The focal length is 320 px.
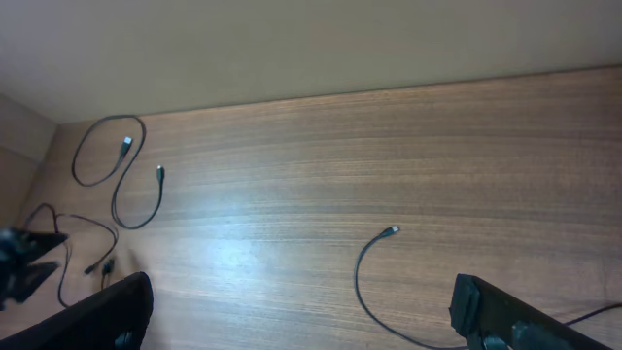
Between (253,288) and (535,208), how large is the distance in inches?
17.05

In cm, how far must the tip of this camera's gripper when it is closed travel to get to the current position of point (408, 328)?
39.6

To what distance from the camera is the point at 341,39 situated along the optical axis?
1.574ft

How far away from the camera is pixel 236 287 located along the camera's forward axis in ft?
1.695

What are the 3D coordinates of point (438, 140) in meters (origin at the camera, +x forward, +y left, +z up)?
(0.509, -0.212, 0.055)

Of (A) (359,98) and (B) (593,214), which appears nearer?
(B) (593,214)

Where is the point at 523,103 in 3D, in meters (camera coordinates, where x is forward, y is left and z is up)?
(0.491, -0.339, 0.111)

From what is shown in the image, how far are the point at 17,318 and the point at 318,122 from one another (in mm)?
714

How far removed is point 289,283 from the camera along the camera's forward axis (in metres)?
0.494

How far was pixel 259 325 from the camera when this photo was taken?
0.483 meters

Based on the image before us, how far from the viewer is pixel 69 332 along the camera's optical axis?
0.062 meters

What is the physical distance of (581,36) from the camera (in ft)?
1.417

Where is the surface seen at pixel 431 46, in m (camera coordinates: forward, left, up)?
(0.474, -0.186, 0.193)

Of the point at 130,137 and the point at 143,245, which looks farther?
the point at 130,137

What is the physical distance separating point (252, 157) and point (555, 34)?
50.7 cm

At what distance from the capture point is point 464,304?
0.092 meters

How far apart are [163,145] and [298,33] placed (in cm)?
39.5

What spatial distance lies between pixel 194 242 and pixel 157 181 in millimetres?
172

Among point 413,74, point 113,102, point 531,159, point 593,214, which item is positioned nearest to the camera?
point 593,214

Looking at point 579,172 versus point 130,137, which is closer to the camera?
point 579,172

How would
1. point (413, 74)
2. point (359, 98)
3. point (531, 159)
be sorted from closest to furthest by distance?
point (531, 159)
point (413, 74)
point (359, 98)

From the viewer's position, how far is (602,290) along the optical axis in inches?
14.97

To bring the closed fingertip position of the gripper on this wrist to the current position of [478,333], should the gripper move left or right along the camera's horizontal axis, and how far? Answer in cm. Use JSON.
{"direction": "right", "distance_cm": 4.6}

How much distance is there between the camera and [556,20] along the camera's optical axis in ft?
1.357

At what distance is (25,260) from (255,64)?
0.454 metres

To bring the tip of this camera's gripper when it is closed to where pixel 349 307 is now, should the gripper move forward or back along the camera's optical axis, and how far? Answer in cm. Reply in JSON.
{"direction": "forward", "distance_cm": 36.0}

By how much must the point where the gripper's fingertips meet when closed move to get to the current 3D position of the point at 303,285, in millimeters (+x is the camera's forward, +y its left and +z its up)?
(391, 6, -137)
